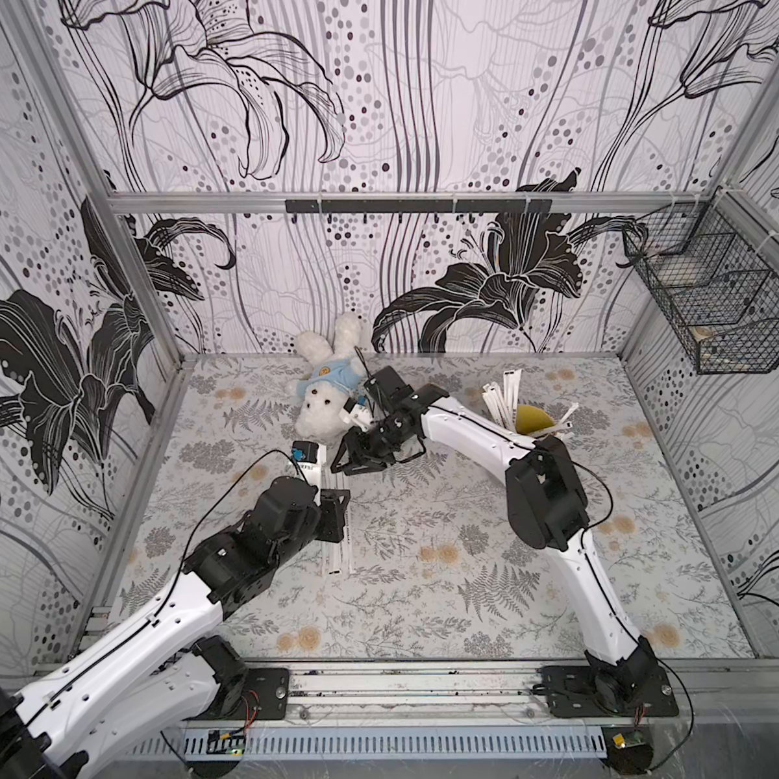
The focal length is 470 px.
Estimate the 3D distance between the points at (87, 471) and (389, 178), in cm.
81.6
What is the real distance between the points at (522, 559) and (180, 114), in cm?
101.4
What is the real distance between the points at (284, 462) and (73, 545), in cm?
51.2
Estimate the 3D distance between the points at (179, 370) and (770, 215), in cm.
130.3
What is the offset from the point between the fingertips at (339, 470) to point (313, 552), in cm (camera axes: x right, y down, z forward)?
-4.8, 15.2, -2.4
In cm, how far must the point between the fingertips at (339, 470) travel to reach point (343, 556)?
16.1
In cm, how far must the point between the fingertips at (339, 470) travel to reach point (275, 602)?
26.2
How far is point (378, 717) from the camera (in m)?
0.735
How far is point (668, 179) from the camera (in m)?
0.928
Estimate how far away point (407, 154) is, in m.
0.890
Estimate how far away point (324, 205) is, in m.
0.925
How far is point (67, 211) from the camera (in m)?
0.843
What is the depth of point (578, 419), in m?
1.105
